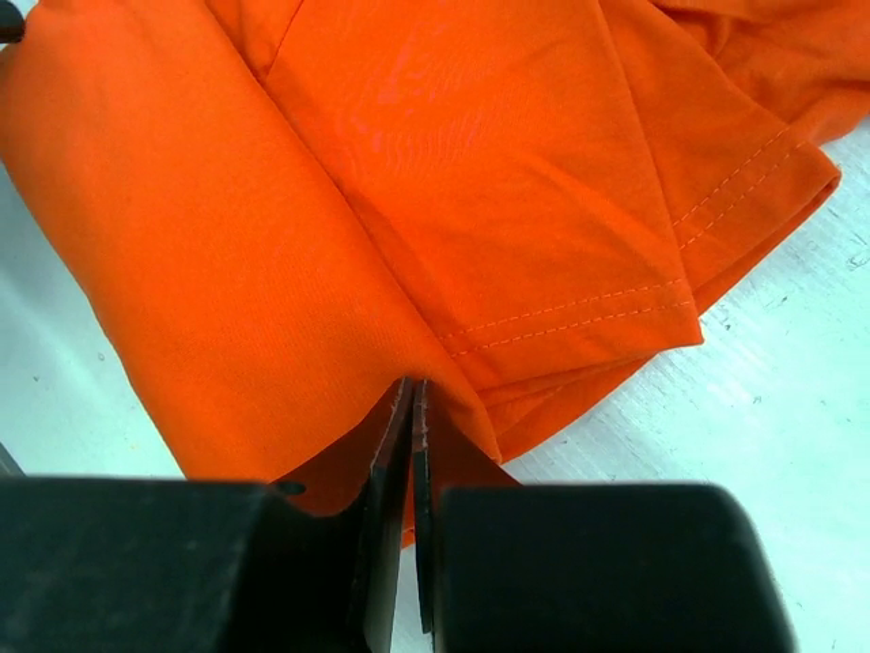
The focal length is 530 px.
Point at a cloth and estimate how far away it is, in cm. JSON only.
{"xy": [309, 203], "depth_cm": 15.8}
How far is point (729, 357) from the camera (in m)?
0.163
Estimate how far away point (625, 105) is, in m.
0.154
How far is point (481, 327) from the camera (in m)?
0.170
